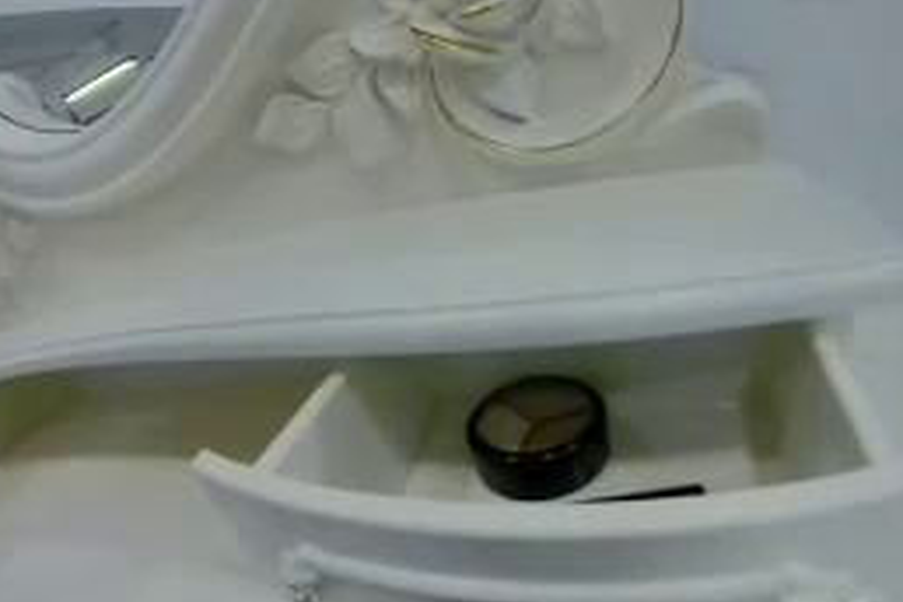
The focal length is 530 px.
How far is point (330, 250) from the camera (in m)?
0.216
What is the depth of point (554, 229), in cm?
18.2
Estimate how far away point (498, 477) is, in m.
0.172
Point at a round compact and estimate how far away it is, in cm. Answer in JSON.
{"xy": [537, 428], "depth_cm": 17.3}
